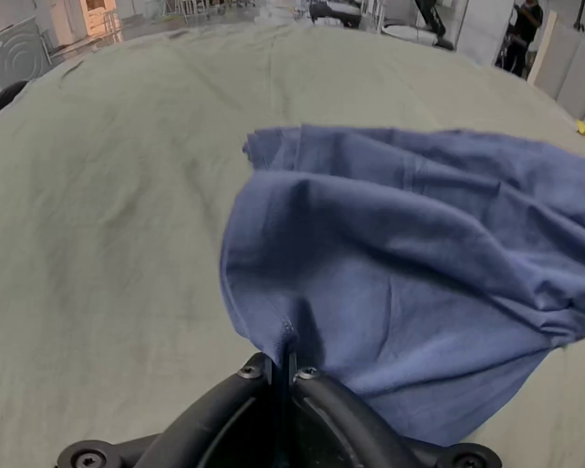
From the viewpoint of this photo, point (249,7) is 403.3 cm away.
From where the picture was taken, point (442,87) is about 38.2 cm away.
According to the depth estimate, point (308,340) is 11.7 cm from the camera.
